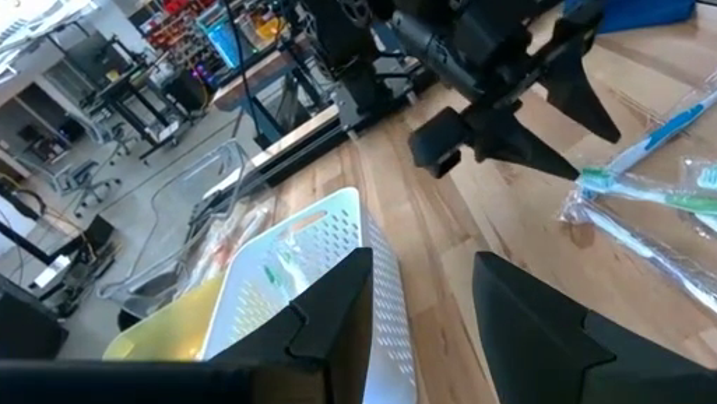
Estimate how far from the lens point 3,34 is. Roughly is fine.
4.7 metres.

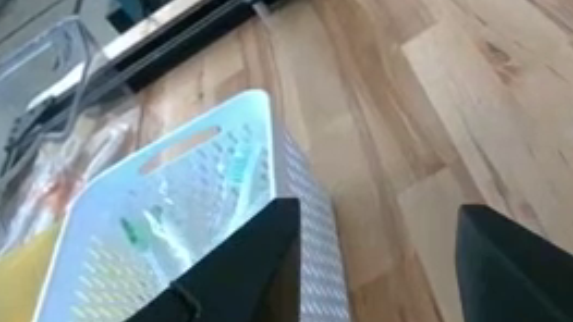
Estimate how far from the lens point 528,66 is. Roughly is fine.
0.4 metres.

